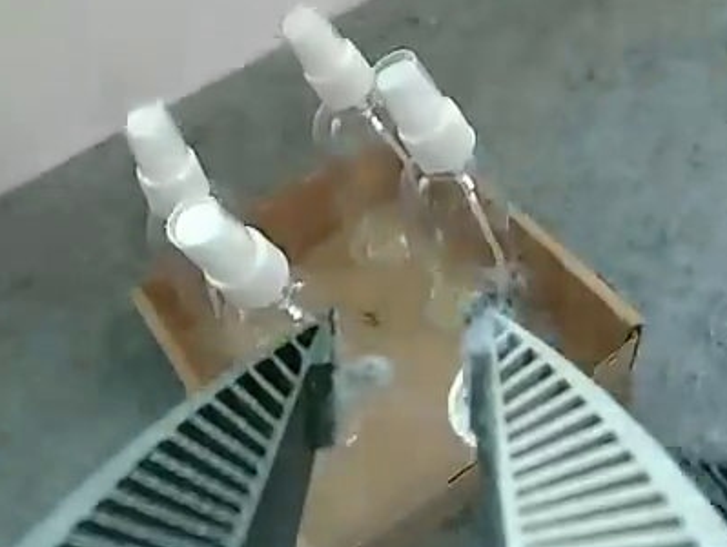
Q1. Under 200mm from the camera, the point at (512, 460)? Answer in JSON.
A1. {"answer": true}

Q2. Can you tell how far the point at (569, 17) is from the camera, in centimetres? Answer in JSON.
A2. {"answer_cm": 45.1}

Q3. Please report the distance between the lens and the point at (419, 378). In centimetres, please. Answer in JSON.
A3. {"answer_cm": 34.9}

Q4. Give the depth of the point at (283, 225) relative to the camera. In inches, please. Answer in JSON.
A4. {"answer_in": 15.4}

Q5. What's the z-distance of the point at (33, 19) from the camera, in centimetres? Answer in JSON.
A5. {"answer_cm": 41.3}

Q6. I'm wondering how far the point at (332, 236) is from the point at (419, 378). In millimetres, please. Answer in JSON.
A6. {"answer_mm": 86}

